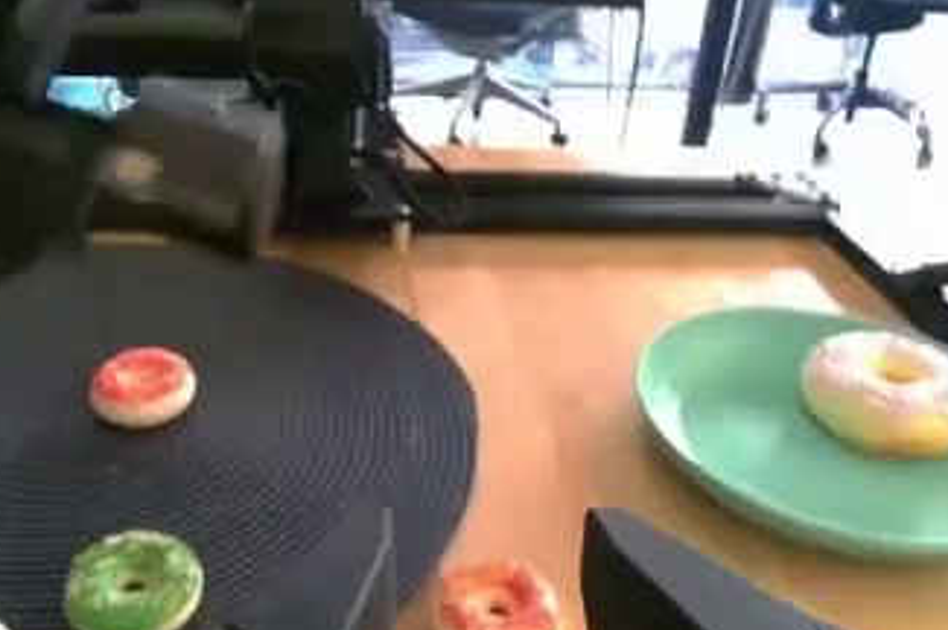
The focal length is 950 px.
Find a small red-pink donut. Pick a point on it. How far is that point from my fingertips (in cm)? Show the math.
Where the fingertips would meet: at (505, 546), depth ≈ 10.9 cm
Small red-pink donut: at (147, 377), depth ≈ 45.8 cm
Forward = object depth - fingertip depth = 45.8 - 10.9 = 34.9 cm
Right of the fingertips ≈ -13.9 cm
Down from the fingertips ≈ -2.2 cm
Straight-line distance = √(forward² + right² + down²) = √(34.9² + (-13.9)² + (-2.2)²) = 37.6 cm
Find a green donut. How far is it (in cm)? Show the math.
Position in the image: (135, 581)
Edges: (65, 589), (199, 589)
Apparent size = 199 - 65 = 134 px
Actual size ≈ 4.7 cm
Depth = focal length · actual size / apparent size = 950 · 4.7 / 134 = 33.3 cm
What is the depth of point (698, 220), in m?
0.683
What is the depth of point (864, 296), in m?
0.615
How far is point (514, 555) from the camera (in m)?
0.396
